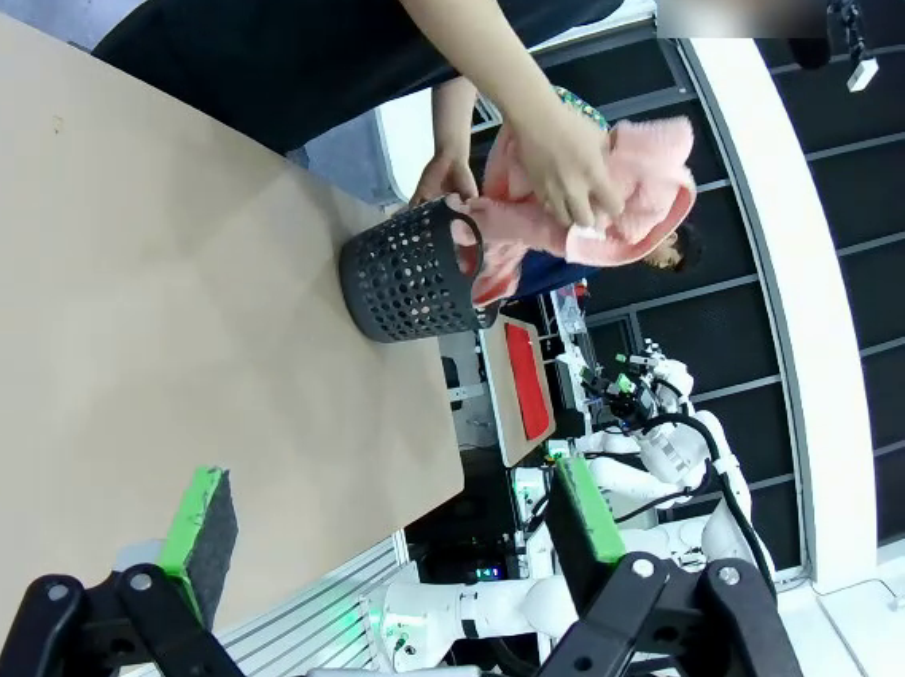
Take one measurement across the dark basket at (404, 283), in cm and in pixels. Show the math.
Actual size ≈ 19.7 cm
Edge pixels: (400, 215), (428, 335)
Apparent size = sqrt((428 - 400)^2 + (335 - 215)^2) = 123 px
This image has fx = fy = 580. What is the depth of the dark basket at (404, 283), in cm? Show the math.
Distance from the camera = focal length * actual size / apparent size = 580 * 19.7 / 123 = 92.9 cm
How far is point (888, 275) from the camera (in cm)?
295.2
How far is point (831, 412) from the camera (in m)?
3.093
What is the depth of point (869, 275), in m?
3.018
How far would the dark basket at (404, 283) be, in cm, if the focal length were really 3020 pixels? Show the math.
Distance from the camera = focal length * actual size / apparent size = 3020 * 19.7 / 123 = 483.7 cm
